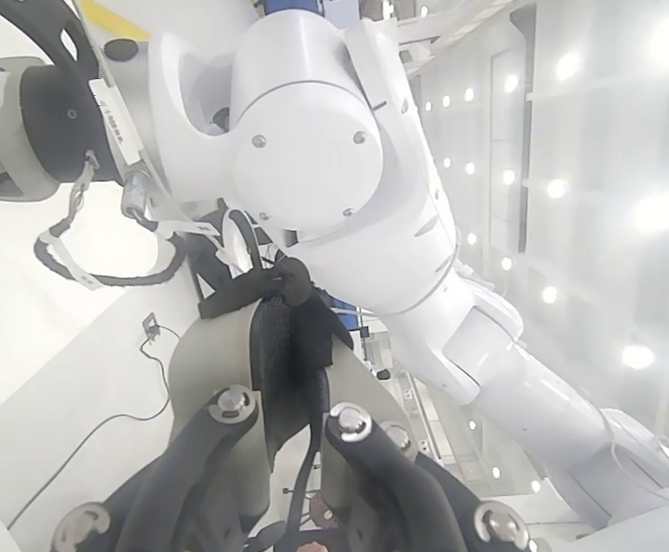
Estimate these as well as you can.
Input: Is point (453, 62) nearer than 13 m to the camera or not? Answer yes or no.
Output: yes
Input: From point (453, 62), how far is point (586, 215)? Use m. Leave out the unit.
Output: 3.28
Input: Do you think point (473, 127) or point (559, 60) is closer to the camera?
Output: point (559, 60)
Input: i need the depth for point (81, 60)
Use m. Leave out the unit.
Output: 0.17
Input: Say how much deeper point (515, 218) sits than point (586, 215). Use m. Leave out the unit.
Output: 1.11
